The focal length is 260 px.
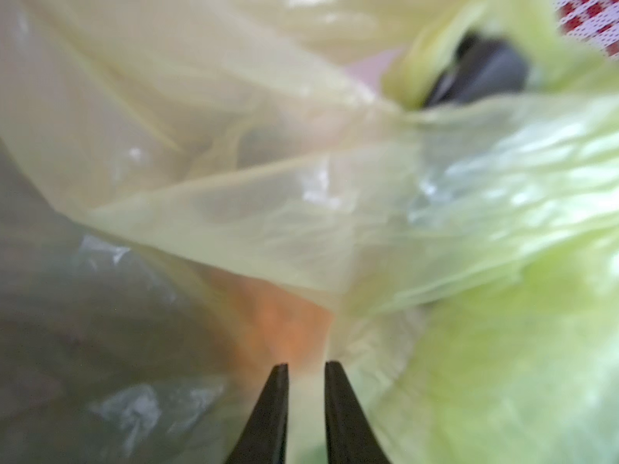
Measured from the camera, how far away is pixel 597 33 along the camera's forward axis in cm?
49.0

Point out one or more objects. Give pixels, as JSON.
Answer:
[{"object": "plastic bag", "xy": [292, 202]}, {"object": "orange blob", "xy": [288, 321]}]

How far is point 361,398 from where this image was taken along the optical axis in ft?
0.496

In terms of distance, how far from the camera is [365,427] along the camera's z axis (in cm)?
6.6

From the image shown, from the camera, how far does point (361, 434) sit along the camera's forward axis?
6.4cm

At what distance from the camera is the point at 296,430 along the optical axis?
0.136 meters

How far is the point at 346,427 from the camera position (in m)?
0.066

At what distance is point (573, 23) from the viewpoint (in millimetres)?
507

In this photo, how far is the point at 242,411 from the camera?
143 millimetres

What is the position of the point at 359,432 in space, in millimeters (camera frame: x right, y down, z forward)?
(12, 46, 65)
